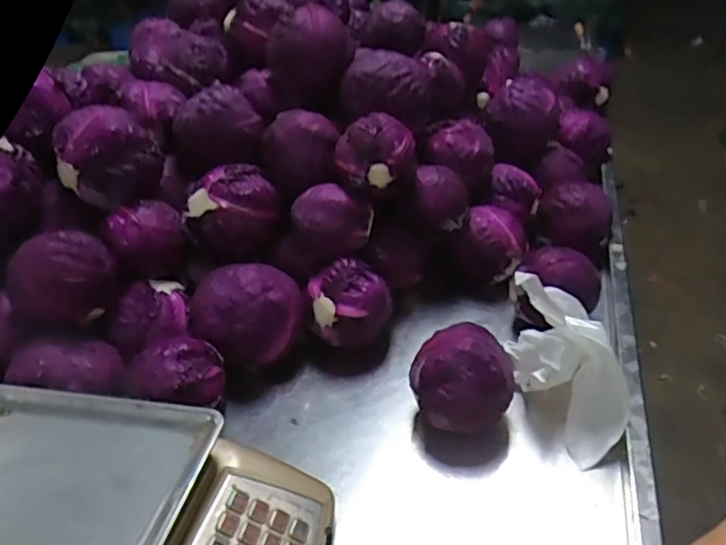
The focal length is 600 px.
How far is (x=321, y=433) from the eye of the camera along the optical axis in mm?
667

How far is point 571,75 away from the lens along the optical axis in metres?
1.179

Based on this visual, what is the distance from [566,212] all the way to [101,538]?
2.212ft

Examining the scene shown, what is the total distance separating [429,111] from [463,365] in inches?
15.54

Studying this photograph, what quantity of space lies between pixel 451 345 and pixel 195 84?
1.813 feet

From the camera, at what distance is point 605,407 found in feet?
2.023

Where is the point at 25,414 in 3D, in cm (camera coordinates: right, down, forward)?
(-30.7, 13.0, 56.7)

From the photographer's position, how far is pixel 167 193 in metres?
0.803

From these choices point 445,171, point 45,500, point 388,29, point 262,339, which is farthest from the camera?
point 388,29

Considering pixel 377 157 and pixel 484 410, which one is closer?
pixel 484 410

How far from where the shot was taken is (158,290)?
72.0 centimetres

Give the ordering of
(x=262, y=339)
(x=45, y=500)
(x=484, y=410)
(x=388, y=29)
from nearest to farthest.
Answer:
(x=45, y=500) → (x=484, y=410) → (x=262, y=339) → (x=388, y=29)

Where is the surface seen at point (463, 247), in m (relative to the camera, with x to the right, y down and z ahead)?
(0.136, -0.033, 0.809)

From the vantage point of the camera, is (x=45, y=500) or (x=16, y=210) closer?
(x=45, y=500)

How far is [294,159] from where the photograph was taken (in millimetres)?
769

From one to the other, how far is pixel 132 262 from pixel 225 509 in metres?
0.325

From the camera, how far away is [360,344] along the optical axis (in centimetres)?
72.5

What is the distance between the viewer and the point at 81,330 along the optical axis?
26.73 inches

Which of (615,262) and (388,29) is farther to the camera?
(388,29)

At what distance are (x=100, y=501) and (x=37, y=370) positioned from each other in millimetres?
189

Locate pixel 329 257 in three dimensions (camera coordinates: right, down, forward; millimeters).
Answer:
(-41, -18, 757)

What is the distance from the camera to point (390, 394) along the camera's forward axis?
2.249 ft

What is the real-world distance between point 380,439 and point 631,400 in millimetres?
265
